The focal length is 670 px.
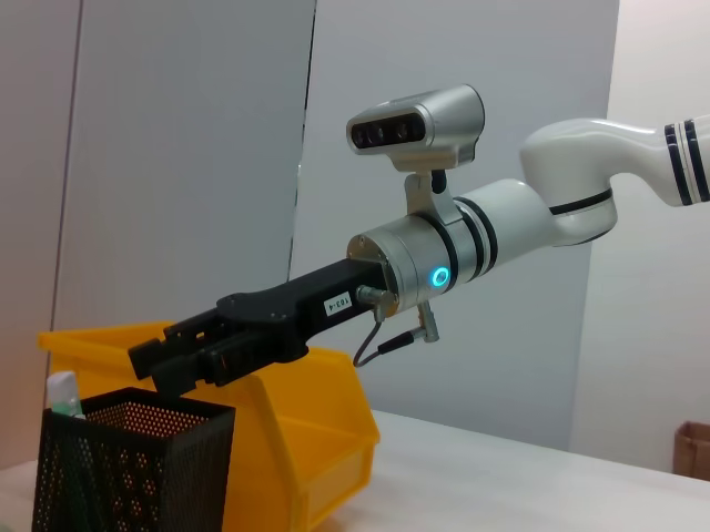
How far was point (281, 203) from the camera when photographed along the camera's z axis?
907 mm

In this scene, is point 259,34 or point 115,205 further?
point 259,34

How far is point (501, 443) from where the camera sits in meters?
0.771

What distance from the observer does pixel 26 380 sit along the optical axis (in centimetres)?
55.7

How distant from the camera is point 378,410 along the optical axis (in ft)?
3.053

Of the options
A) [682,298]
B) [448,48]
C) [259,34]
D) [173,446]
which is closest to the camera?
[173,446]

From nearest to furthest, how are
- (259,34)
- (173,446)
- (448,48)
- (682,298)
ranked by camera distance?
(173,446), (259,34), (448,48), (682,298)

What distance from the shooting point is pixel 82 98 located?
0.580 m

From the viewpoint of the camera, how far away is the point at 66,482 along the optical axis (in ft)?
1.081

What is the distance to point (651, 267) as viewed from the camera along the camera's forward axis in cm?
258.3

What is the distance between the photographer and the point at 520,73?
0.906m

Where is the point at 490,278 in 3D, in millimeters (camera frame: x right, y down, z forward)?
(192, 13, 908)

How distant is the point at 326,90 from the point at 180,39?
0.946 ft

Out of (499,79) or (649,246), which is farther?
(649,246)

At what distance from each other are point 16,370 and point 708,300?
8.407 feet

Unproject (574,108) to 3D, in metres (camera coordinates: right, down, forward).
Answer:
(0.298, -0.212, 0.897)

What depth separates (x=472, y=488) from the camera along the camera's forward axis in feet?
2.024

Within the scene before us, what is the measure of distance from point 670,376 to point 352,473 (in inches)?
95.32

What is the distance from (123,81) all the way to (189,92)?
96 millimetres

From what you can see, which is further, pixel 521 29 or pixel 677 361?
pixel 677 361

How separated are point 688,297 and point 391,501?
2.350 m

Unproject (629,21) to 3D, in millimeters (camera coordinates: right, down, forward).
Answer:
(1047, -921, 2537)

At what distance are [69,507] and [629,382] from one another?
259.3 cm
